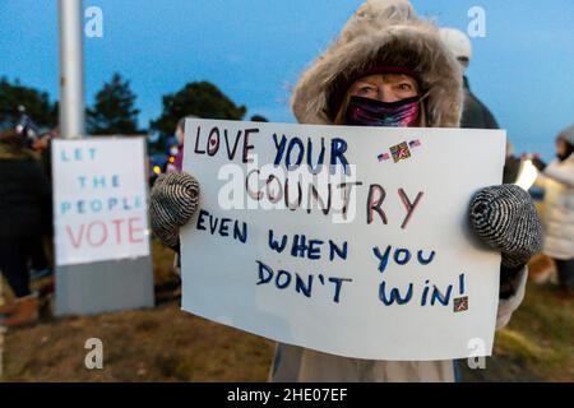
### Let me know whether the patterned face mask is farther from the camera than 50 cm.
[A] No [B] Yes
B

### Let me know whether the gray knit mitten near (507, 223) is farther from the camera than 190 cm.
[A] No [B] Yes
A

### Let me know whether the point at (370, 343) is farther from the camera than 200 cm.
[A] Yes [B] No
B

